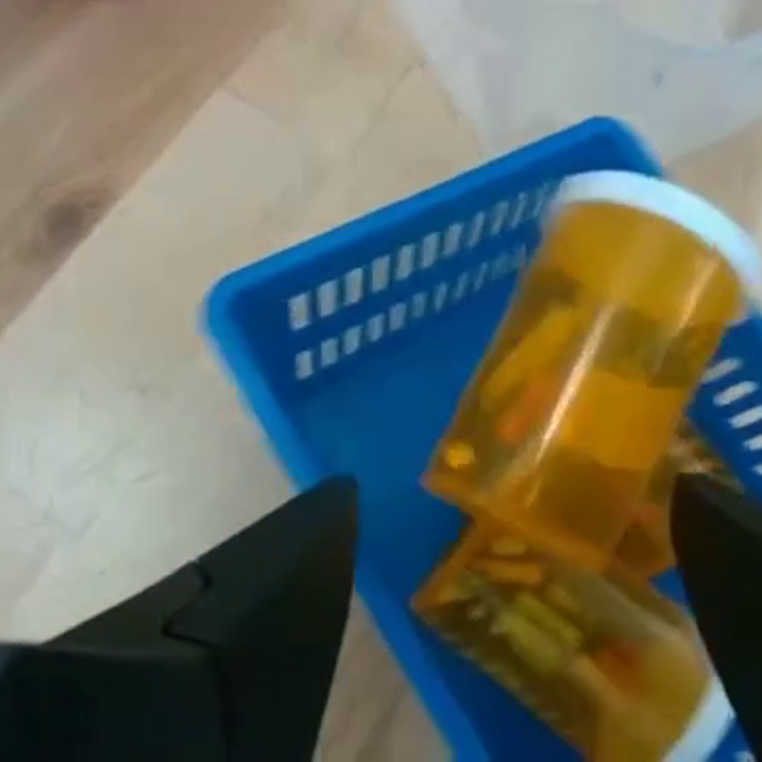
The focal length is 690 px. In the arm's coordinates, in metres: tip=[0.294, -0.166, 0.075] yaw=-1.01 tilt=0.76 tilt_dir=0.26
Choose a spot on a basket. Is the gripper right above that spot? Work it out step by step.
Basket: at (299, 345)
Where the gripper would land: (438, 554)
Gap right in the image ~ -0.036 m
Gap up in the image ~ 0.048 m
Image right, in the arm's axes = (cos(yaw), sin(yaw)) = (cos(-1.01), sin(-1.01)) = (0.532, -0.847)
Image up, in the arm's axes = (-sin(yaw), cos(yaw)) = (0.847, 0.532)
Move = gap right * image right + gap up * image up = -0.036 * (0.532, -0.847) + 0.048 * (0.847, 0.532) = (0.022, 0.056) m
Goal = tip + move = (0.294, -0.166) + (0.022, 0.056) = (0.316, -0.110) m
Length of the move = sqrt(0.022**2 + 0.056**2) = 0.060 m
Lined up (within 0.02 m)? 0.060 >= 0.02, so no
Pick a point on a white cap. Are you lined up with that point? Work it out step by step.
White cap: at (667, 205)
Where the gripper would land: (438, 554)
Gap right in the image ~ 0.031 m
Gap up in the image ~ 0.061 m
Image right, in the arm's axes = (cos(yaw), sin(yaw)) = (cos(-1.01), sin(-1.01)) = (0.532, -0.847)
Image up, in the arm's axes = (-sin(yaw), cos(yaw)) = (0.847, 0.532)
Move = gap right * image right + gap up * image up = 0.031 * (0.532, -0.847) + 0.061 * (0.847, 0.532) = (0.068, 0.006) m
Goal = tip + move = (0.294, -0.166) + (0.068, 0.006) = (0.362, -0.160) m
Length of the move = sqrt(0.068**2 + 0.006**2) = 0.068 m
Lined up (within 0.02 m)? 0.068 >= 0.02, so no
